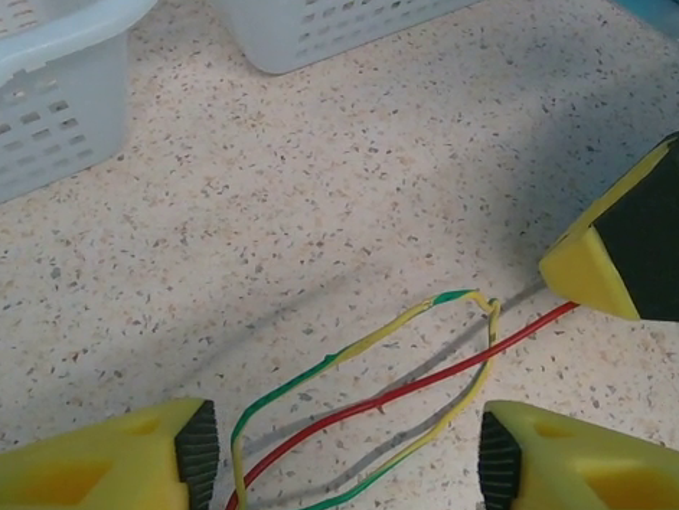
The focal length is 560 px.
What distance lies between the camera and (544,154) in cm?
27.9

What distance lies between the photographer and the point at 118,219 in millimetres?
249

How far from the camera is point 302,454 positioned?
0.688ft

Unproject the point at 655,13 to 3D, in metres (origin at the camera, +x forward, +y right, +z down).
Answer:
(0.160, 0.093, -0.071)

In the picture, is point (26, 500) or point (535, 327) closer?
point (26, 500)

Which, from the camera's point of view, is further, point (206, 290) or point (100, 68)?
point (206, 290)

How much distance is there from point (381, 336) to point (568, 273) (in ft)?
0.249

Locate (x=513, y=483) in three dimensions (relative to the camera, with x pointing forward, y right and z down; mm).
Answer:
(79, 24, 31)

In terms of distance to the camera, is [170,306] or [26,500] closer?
[26,500]

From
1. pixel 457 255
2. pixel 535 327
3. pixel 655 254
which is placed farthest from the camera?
pixel 457 255

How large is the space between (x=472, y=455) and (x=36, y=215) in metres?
0.209

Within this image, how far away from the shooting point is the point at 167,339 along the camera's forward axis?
8.91 inches

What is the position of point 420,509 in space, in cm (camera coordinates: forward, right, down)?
(20.4, 2.9, 9.0)

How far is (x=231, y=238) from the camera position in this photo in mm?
248

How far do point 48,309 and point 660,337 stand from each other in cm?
25.5

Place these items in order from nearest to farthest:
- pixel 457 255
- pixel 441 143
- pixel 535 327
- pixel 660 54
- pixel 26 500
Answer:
1. pixel 26 500
2. pixel 535 327
3. pixel 457 255
4. pixel 441 143
5. pixel 660 54

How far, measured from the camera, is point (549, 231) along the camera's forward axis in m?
0.259

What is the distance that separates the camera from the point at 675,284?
17.6 cm

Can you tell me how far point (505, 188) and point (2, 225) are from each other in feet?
0.757

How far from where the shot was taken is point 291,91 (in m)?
0.289

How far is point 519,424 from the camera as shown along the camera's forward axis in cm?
8.0

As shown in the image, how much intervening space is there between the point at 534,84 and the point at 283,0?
15.1 centimetres

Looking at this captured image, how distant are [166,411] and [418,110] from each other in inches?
9.26
